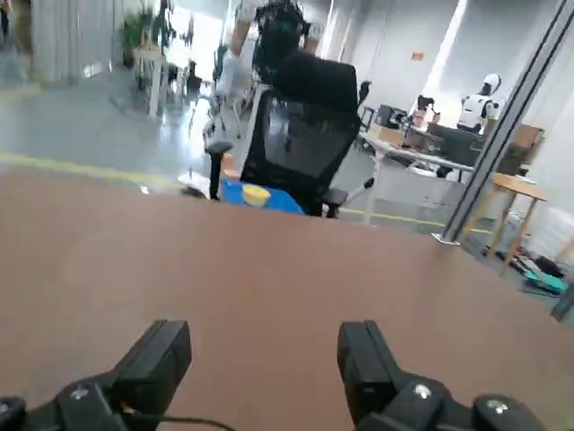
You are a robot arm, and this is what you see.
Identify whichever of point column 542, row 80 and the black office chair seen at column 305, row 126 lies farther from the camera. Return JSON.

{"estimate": "black office chair seen at column 305, row 126"}

